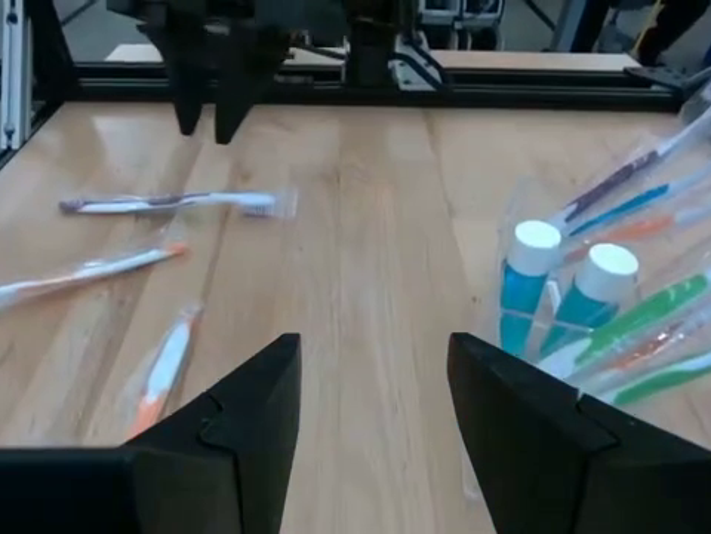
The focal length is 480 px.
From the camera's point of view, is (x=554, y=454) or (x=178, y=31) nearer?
(x=554, y=454)

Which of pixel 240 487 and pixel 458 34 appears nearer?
pixel 240 487

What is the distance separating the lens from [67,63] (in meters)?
0.518

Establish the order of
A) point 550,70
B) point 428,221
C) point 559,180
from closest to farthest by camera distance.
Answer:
point 428,221 < point 559,180 < point 550,70

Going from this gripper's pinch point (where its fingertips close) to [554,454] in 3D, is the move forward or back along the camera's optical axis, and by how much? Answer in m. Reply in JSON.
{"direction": "back", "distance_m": 0.043}

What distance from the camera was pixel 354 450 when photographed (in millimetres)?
259

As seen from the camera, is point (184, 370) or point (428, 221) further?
point (428, 221)

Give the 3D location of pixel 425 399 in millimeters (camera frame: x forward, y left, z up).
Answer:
(284, -41, -78)

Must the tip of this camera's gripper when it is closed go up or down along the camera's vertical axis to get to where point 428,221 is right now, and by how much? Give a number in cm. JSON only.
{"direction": "up", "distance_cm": 5.7}

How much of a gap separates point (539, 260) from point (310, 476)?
0.528ft

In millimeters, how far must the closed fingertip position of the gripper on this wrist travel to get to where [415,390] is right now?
189

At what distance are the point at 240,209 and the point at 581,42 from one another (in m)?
2.506

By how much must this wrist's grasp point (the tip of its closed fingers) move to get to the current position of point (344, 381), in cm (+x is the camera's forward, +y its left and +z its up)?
(18.0, 1.1, -5.0)

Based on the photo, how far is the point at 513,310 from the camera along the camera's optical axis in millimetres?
243

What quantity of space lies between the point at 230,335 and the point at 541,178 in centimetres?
32.7

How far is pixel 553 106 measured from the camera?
0.569 meters

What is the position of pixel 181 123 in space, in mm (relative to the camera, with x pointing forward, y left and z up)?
(349, 130, 106)

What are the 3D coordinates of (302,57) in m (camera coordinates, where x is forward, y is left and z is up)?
(0.612, 0.068, 0.268)

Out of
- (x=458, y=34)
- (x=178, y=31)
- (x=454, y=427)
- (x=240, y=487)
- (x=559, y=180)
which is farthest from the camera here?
(x=458, y=34)

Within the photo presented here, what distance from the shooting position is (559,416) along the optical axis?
68 mm

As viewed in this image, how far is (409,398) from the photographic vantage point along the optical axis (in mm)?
284

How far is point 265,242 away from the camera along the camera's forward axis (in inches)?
14.83

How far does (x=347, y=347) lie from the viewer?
0.308 meters

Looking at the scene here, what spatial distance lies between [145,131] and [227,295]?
0.267m

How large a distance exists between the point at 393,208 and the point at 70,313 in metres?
0.262

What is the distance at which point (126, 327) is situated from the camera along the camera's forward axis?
308mm

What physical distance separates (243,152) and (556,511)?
1.495ft
